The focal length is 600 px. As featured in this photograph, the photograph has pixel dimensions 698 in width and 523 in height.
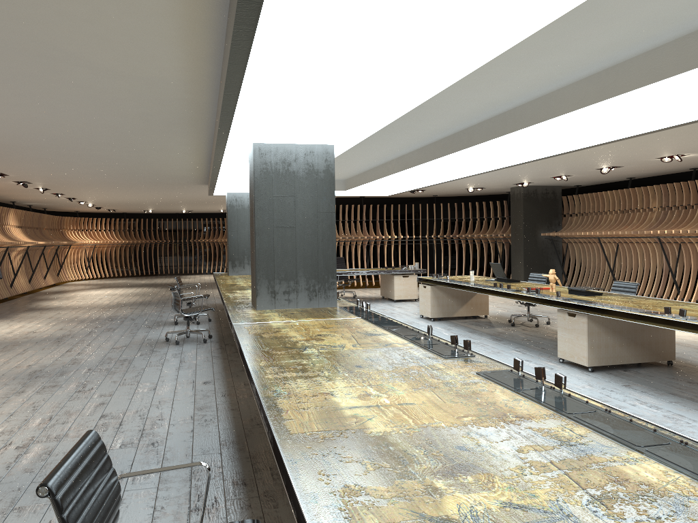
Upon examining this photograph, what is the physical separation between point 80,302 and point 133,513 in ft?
42.9

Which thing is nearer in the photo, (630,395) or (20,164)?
(630,395)

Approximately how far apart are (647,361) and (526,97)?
3.37 m

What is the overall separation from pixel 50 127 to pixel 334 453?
593 cm

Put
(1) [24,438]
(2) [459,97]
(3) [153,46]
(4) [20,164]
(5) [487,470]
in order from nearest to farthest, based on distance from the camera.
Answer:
(5) [487,470] < (3) [153,46] < (1) [24,438] < (2) [459,97] < (4) [20,164]

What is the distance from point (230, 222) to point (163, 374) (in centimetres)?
655

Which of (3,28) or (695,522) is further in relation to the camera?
(3,28)

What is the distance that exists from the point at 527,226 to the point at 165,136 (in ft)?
34.6

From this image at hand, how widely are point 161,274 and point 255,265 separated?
74.0ft

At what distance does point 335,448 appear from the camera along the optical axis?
7.11 ft

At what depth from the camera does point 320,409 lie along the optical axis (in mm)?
2663

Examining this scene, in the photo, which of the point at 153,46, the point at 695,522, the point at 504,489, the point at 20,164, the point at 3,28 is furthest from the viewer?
the point at 20,164

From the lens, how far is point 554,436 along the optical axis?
226 cm

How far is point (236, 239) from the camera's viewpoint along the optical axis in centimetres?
1304

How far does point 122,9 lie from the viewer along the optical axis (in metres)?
3.32

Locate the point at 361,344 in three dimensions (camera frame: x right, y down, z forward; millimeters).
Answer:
(90, 663, 4296)

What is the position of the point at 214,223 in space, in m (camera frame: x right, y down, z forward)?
(-6.55, -1.37, 29.42)

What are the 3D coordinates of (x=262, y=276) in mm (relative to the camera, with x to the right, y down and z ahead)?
(-933, 269, 6490)

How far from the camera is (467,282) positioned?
32.5 ft

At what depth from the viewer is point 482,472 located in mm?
1925

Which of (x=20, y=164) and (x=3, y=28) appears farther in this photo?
(x=20, y=164)

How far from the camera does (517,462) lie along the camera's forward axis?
200cm

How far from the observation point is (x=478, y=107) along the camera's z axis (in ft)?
19.5
